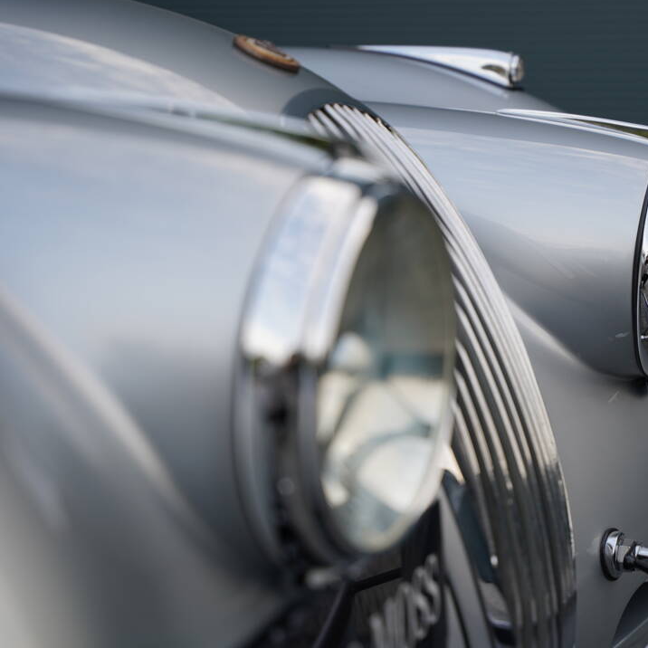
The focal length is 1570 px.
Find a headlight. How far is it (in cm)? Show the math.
Pixel: (345, 369)
Edges: (328, 559), (345, 160)
Size in the image = sqrt((345 - 328)^2 + (559 - 160)^2) = 399 px
Real size ≈ 19.7 cm
Distance = focal length * real size / size in the image = 1570 * 19.7 / 399 = 77.5 cm
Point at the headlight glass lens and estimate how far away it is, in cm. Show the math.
Pixel: (386, 382)
Edges: (367, 550), (411, 208)
Size in the image = sqrt((411 - 367)^2 + (550 - 208)^2) = 345 px
Real size ≈ 17.7 cm
Distance = focal length * real size / size in the image = 1570 * 17.7 / 345 = 80.5 cm
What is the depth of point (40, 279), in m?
0.78
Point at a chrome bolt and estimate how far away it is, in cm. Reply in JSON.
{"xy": [622, 551], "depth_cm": 117.0}
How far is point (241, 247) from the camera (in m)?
0.79
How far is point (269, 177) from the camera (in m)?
0.81
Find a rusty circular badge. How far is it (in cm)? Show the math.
Pixel: (266, 52)
Edges: (233, 39), (299, 67)
Size in the image = sqrt((299 - 233)^2 + (67 - 39)^2) = 72 px
Real size ≈ 4.9 cm
Distance = focal length * real size / size in the image = 1570 * 4.9 / 72 = 106.8 cm
